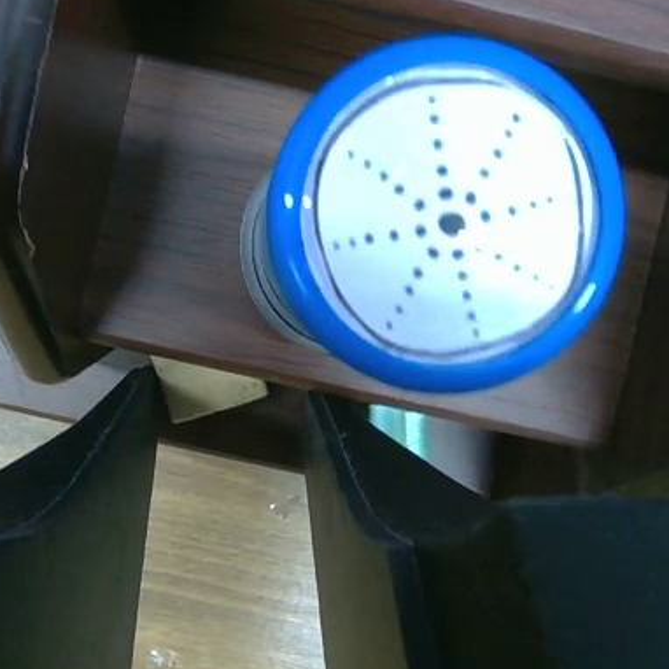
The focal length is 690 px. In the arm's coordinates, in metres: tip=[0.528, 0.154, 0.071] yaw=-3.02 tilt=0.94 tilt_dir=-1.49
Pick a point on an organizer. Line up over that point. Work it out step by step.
Organizer: pixel (39, 221)
Where the gripper would land: (228, 386)
Offset right in the picture ≈ -0.022 m
Offset up in the picture ≈ 0.024 m
Picture right, in the arm's axes = (cos(yaw), sin(yaw)) = (cos(-3.02), sin(-3.02)) = (-0.993, -0.121)
Picture up, in the arm's axes = (-sin(yaw), cos(yaw)) = (0.121, -0.993)
Move = offset right · picture right + offset up · picture up = -0.022 · (-0.993, -0.121) + 0.024 · (0.121, -0.993) = (0.025, -0.021) m
Goal = tip + move = (0.528, 0.154) + (0.025, -0.021) = (0.553, 0.133) m
Distance to move = √(0.025² + (-0.021)²) = 0.033 m
Lined up already (within 0.02 m)? 0.033 ≥ 0.02, so no
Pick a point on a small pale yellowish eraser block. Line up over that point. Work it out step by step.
Small pale yellowish eraser block: pixel (195, 389)
Where the gripper would land: (228, 386)
Offset right in the picture ≈ -0.007 m
Offset up in the picture ≈ 0.000 m
Picture right, in the arm's axes = (cos(yaw), sin(yaw)) = (cos(-3.02), sin(-3.02)) = (-0.993, -0.121)
Picture up, in the arm's axes = (-sin(yaw), cos(yaw)) = (0.121, -0.993)
Move = offset right · picture right + offset up · picture up = -0.007 · (-0.993, -0.121) + 0.000 · (0.121, -0.993) = (0.007, 0.001) m
Goal = tip + move = (0.528, 0.154) + (0.007, 0.001) = (0.535, 0.155) m
Distance to move = √(0.007² + 0.001²) = 0.007 m
Lined up already (within 0.02 m)? 0.007 < 0.02, so yes
